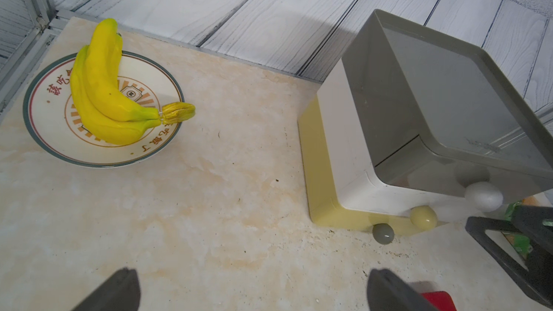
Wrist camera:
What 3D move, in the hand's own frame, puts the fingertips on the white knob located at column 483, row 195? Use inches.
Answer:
9.0 to the right, then 2.7 down, then 5.1 forward
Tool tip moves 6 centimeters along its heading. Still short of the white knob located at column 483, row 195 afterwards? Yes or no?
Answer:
yes
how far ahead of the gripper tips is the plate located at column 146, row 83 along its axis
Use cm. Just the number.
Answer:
33.0
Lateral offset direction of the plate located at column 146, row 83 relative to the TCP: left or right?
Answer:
left
